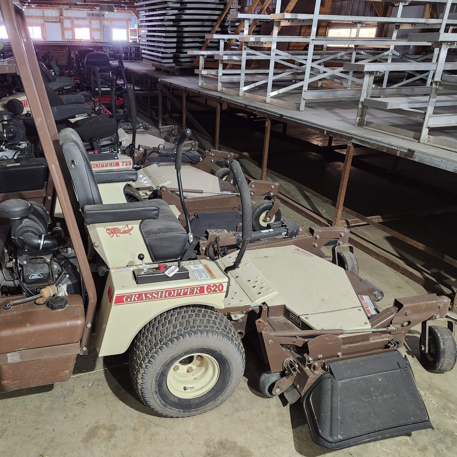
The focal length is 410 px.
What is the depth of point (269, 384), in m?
1.956
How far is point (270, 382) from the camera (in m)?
1.956
